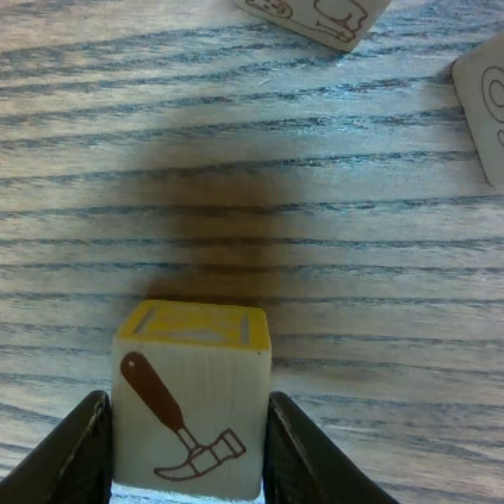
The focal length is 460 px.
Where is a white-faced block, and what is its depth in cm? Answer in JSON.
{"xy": [192, 349], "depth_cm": 8.4}
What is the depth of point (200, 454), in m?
0.086
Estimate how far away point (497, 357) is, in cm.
10.5
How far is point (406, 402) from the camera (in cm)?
10.9
